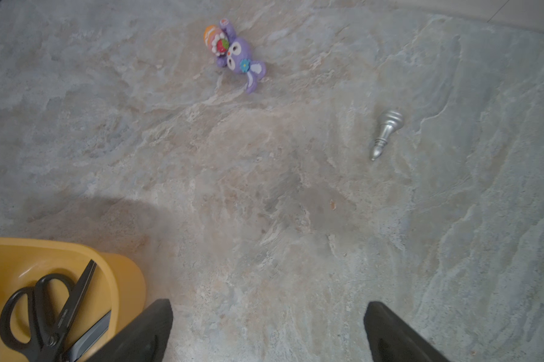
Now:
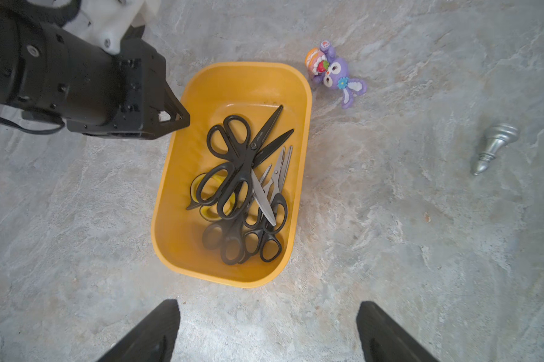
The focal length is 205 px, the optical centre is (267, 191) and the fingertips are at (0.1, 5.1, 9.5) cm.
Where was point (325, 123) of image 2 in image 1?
[232, 109]
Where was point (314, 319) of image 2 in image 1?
[219, 330]
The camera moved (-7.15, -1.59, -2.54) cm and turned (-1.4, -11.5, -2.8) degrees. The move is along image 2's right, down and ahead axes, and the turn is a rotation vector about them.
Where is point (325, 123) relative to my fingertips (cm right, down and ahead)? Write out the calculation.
Match in image 1: (232, 109)
Lens distortion: small
Without the rotation = (232, 109) rotated by (1.4, 11.5, 2.8) degrees = (277, 104)
Shift in x = 277 - 325 = -48 px
Pixels from centre = 277 - 267 = 10 px
Depth = (focal length * move right - pixels from centre * move ahead) / shift = (205 * (-7.15) - 10 * (-2.54)) / (-48) = (-1465.75 - (-25.4)) / (-48) = -1440.35 / (-48) = 30.0 cm
Right of the camera ≈ 8.5 cm
Down from the camera ≈ -9.3 cm
From the fingertips = (right, down, depth) - fingertips = (8.5, -9.3, 30.0) - (0.1, 5.1, 9.5) = (8.4, -14.4, 20.5) cm
Between the fingers? no
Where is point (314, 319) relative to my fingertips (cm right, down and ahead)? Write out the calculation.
Match in image 1: (219, 330)
Lens distortion: small
Without the rotation = (219, 330) rotated by (1.4, 11.5, 2.8) degrees = (255, 318)
Shift in x = 255 - 314 = -59 px
Pixels from centre = 255 - 267 = -12 px
Depth = (focal length * move right - pixels from centre * move ahead) / shift = (205 * (-7.15) - (-12) * (-2.54)) / (-59) = (-1465.75 - 30.48) / (-59) = -1496.23 / (-59) = 25.4 cm
Right of the camera ≈ 5.8 cm
Down from the camera ≈ 14.7 cm
From the fingertips = (right, down, depth) - fingertips = (5.8, 14.7, 25.4) - (0.1, 5.1, 9.5) = (5.7, 9.6, 15.9) cm
Between the fingers? no
